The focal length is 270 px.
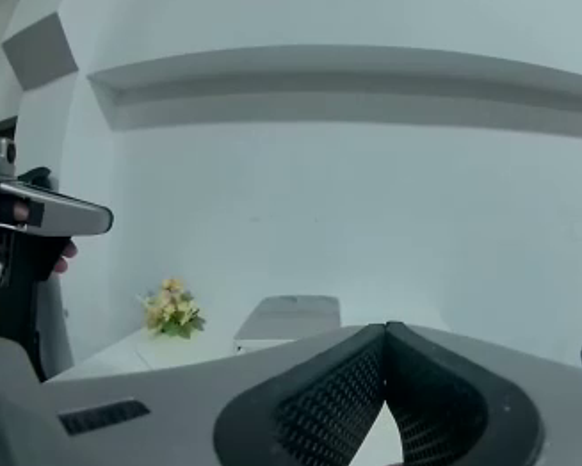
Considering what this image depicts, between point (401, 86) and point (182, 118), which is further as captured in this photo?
point (182, 118)

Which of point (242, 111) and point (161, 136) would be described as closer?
point (242, 111)

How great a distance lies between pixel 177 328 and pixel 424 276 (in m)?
0.667

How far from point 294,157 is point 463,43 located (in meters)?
0.550

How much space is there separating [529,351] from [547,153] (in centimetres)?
67.0

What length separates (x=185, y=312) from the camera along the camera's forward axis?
0.724m

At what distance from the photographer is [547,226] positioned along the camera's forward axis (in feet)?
1.892

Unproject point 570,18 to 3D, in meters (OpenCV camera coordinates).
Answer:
(0.780, -0.643, 0.347)

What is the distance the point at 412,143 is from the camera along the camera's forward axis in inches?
26.12

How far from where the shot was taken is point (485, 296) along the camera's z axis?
25.67 inches

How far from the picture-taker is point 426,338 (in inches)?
3.55

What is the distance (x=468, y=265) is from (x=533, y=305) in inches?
11.01

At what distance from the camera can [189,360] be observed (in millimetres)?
590

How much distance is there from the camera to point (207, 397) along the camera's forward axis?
0.071 meters

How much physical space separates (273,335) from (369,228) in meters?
0.381

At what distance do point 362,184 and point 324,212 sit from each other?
0.131 meters

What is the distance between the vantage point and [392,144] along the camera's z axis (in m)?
0.678

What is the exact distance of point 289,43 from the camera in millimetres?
572

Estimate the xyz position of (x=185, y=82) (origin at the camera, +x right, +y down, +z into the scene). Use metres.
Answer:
(-0.366, -0.464, 0.816)

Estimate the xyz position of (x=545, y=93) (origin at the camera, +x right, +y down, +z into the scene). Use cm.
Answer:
(79.0, -44.6, 52.4)

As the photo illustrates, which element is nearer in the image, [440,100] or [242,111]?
[440,100]
